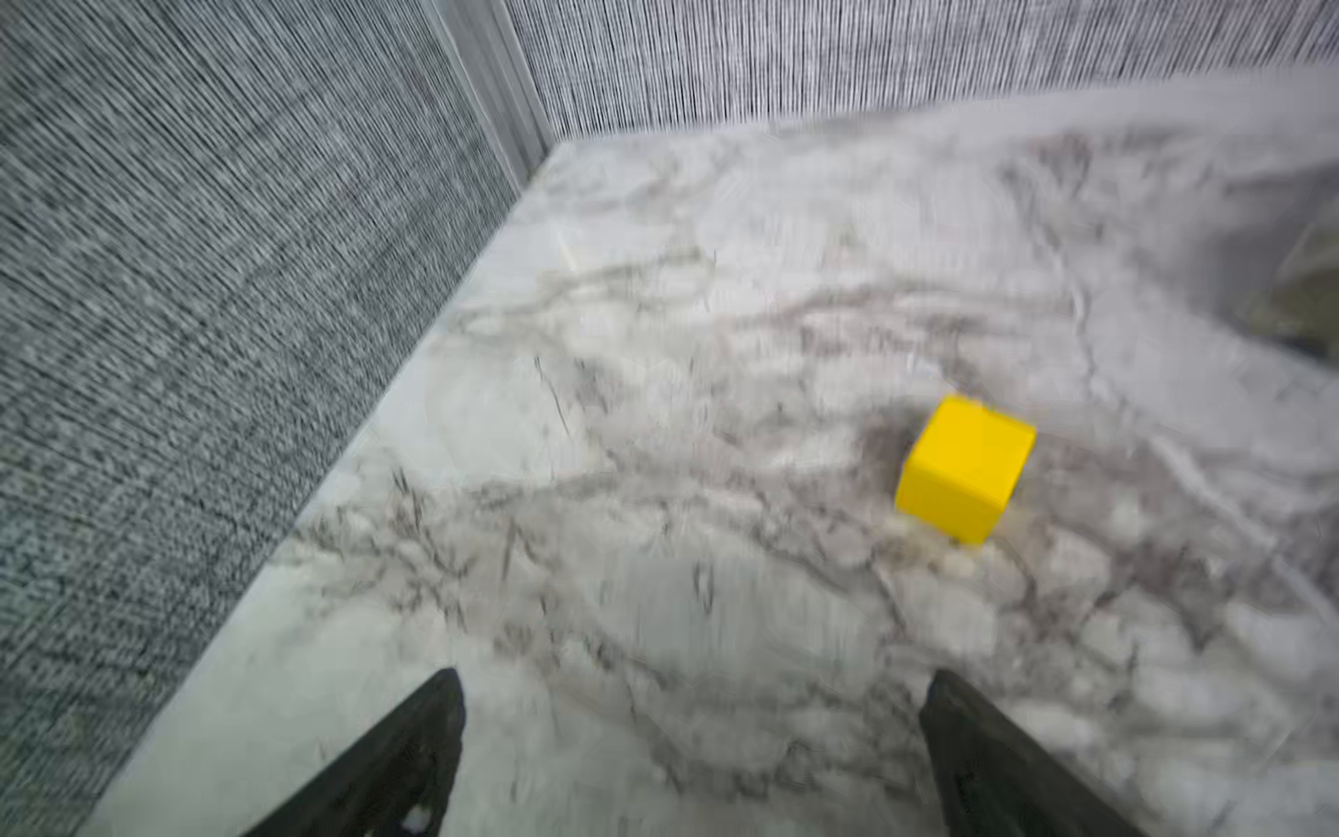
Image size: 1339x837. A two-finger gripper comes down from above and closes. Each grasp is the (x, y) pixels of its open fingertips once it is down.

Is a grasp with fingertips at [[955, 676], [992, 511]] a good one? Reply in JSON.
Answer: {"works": false, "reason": "finger_hits_object"}

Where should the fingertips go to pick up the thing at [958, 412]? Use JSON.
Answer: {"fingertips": [[883, 446], [1037, 521]]}

